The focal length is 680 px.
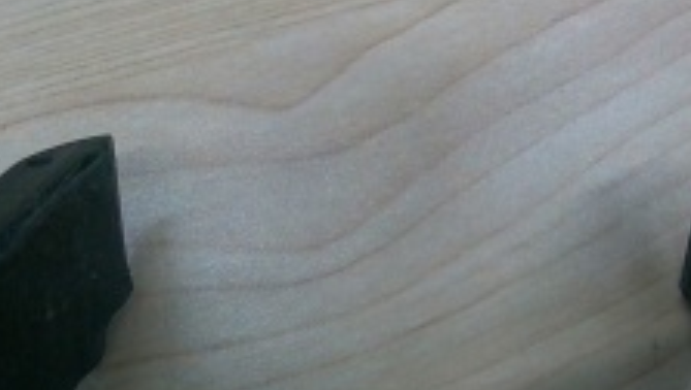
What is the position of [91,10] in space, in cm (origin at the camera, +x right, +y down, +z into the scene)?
(-4.7, -3.4, 12.3)

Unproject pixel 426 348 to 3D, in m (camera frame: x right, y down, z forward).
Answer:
(0.012, 0.023, 0.101)

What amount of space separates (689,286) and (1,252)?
92mm

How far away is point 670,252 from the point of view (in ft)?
0.348

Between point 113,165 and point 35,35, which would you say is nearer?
point 113,165

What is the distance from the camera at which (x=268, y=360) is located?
100 millimetres

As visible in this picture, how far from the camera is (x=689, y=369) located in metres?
0.099

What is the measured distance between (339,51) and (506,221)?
42mm

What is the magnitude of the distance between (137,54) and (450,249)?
2.56 inches

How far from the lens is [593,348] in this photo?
10.1cm

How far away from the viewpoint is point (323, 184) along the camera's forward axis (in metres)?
0.110

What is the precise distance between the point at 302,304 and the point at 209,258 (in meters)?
0.016

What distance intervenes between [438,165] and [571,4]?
0.139 feet

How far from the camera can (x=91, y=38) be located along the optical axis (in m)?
0.121

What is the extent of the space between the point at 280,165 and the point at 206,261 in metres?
0.020

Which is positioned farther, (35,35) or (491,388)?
(35,35)

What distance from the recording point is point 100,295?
8.4 cm

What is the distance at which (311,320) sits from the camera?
10.2 cm

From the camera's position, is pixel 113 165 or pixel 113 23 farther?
pixel 113 23

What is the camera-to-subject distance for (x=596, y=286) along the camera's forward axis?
0.104 m

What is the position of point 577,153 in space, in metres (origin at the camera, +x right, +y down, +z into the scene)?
(0.039, -0.007, 0.112)
